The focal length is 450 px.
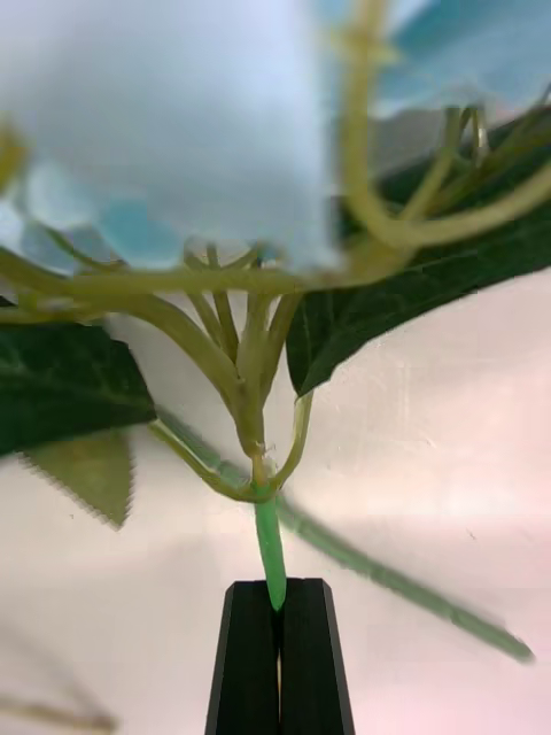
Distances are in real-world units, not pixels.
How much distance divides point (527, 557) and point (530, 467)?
3.5 cm

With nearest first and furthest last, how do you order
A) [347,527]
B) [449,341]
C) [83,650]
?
1. [449,341]
2. [347,527]
3. [83,650]

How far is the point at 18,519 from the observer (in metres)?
0.152

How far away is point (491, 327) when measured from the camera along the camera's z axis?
12.7 centimetres

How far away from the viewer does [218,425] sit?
13.9cm

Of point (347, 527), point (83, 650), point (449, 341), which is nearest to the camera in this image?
point (449, 341)

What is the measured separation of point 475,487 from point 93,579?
0.441ft

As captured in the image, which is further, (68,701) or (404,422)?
(68,701)

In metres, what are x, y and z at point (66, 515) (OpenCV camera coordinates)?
(-0.068, 0.049, 0.151)

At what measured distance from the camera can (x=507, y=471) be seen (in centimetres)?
14.1

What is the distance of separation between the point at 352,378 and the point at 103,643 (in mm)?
138

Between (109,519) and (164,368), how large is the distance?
0.058 metres

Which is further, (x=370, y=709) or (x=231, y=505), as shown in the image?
(x=370, y=709)

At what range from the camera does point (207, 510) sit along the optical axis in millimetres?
149

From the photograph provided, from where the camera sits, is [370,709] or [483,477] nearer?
[483,477]

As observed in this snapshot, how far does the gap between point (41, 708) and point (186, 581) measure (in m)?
0.091

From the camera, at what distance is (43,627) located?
16.7 centimetres

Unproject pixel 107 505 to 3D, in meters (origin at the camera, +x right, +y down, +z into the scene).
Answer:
(-0.054, 0.045, 0.149)

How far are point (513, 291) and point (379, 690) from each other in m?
0.156

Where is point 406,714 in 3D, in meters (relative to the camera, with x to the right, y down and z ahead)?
(0.054, 0.136, 0.176)

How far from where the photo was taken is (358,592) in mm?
158

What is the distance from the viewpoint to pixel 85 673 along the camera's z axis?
17.4 cm

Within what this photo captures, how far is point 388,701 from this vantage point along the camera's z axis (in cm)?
17.4
